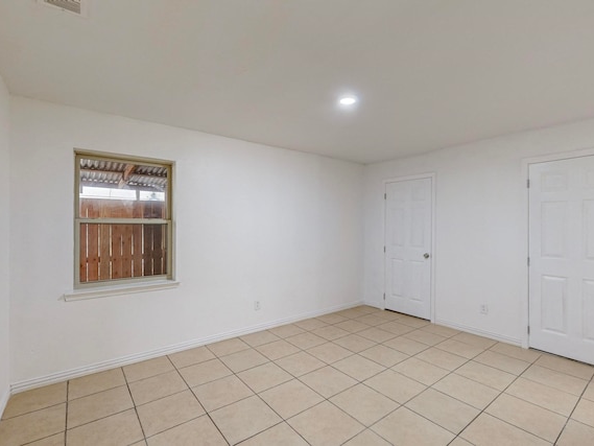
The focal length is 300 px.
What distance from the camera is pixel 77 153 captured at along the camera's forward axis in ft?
9.23

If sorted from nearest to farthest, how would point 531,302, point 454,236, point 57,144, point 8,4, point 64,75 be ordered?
point 8,4
point 64,75
point 57,144
point 531,302
point 454,236

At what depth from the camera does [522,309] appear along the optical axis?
3.39 meters

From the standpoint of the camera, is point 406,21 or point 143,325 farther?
point 143,325

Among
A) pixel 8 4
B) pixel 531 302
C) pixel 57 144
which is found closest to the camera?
pixel 8 4

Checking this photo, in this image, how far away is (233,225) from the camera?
3.70 meters

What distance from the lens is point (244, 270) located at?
3.80 metres

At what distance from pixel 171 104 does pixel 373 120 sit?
6.21ft

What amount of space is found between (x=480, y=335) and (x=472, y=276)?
2.37 feet

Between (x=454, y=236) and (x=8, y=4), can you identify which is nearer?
(x=8, y=4)

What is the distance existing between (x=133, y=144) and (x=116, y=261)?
46.6 inches

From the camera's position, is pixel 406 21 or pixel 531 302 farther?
pixel 531 302

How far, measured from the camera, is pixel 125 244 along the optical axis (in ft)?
10.3

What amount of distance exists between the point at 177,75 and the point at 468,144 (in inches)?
136

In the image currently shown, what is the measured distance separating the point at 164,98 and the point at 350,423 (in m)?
2.88

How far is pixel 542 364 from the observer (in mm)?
3000

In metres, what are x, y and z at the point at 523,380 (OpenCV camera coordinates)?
(2.00, 1.39, 2.67)

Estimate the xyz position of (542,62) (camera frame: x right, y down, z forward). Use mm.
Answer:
(1572, -1031, 1939)

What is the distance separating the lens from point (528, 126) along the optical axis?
10.5 ft

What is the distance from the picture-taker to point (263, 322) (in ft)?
13.0

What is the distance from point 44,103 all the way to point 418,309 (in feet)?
16.0

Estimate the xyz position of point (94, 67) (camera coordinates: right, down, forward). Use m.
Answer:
(-1.36, -1.05, 2.05)

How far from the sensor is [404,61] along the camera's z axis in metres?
1.94
